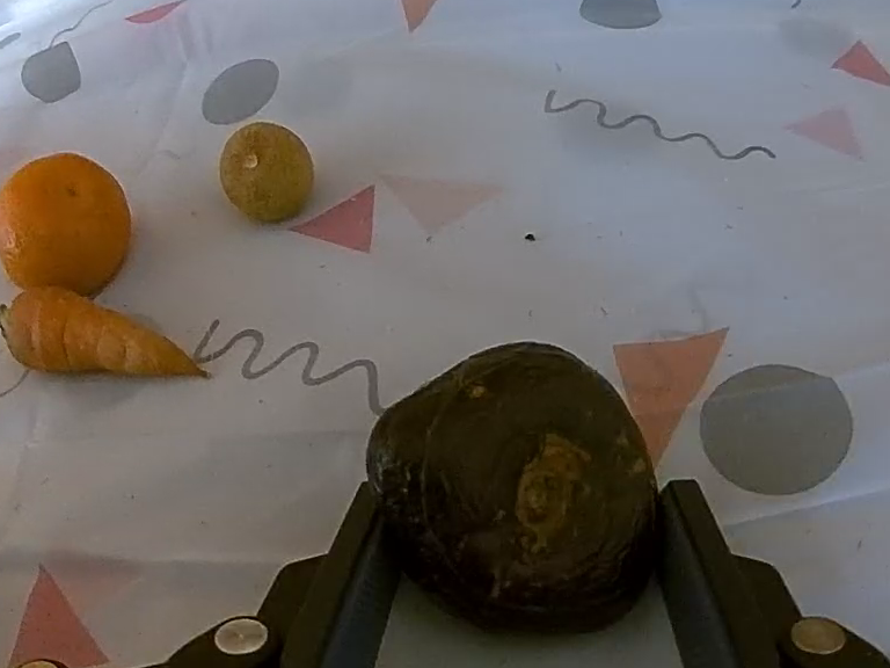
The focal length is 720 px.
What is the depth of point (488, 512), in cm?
10.2
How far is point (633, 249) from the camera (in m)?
0.17
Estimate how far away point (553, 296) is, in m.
0.16
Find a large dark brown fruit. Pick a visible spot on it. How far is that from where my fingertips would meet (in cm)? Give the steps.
Where the fingertips would meet: pixel (530, 505), depth: about 12.9 cm
Large dark brown fruit: pixel (512, 503), depth: about 10.2 cm
Ahead = object depth - fingertip depth = 10.2 - 12.9 = -2.7 cm
Right of the fingertips: about -0.3 cm
Down from the fingertips: about -0.8 cm
Distance = sqrt(ahead^2 + right^2 + down^2) = sqrt((-2.7)^2 + (-0.3)^2 + (-0.8)^2) = 2.8 cm
